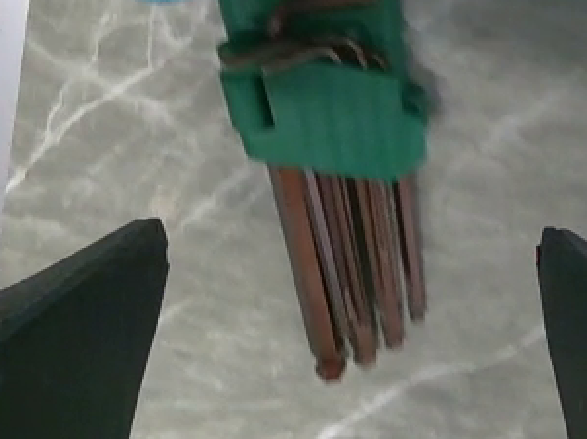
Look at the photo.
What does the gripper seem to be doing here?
It seems to be getting into position to pick up the set of tools.
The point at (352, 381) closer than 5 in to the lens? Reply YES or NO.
NO
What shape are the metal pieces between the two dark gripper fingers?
Long, thin rods
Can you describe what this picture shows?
A green holder with a set of brownish metal rods, which look like hex keys, lies on a grey marbled surface between two dark gripper fingers.
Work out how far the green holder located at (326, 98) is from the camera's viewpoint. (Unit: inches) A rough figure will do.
roughly 7 in
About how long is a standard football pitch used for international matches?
It is about 100 to 110 metres long.
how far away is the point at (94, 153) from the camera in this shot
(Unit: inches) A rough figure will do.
roughly 9 in
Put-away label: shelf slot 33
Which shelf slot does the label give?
Slot 33
